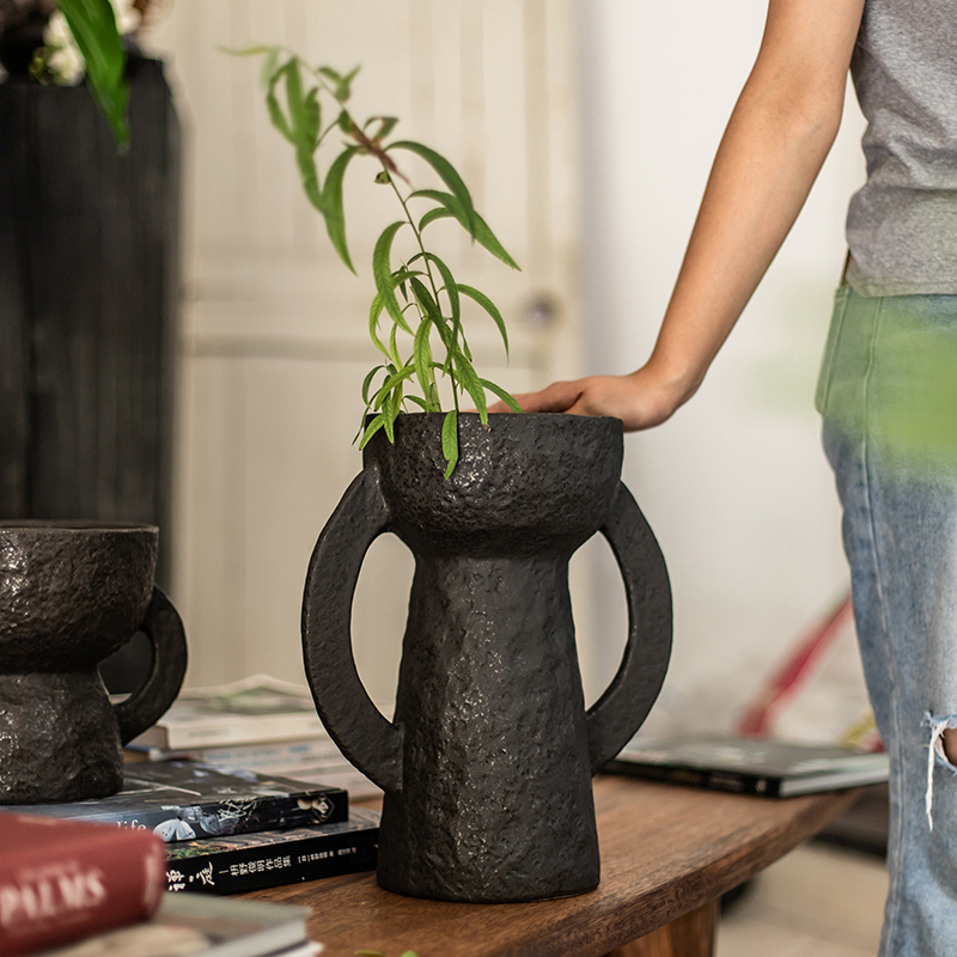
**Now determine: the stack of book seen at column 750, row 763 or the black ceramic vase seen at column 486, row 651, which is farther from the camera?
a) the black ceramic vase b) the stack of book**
b) the stack of book

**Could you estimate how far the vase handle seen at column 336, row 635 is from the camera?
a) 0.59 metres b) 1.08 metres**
b) 1.08 metres

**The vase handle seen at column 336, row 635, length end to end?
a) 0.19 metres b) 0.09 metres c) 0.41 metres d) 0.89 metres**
a) 0.19 metres

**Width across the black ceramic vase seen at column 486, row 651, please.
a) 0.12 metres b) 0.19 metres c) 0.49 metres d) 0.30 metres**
d) 0.30 metres

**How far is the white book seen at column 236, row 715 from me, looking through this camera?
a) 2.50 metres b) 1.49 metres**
b) 1.49 metres

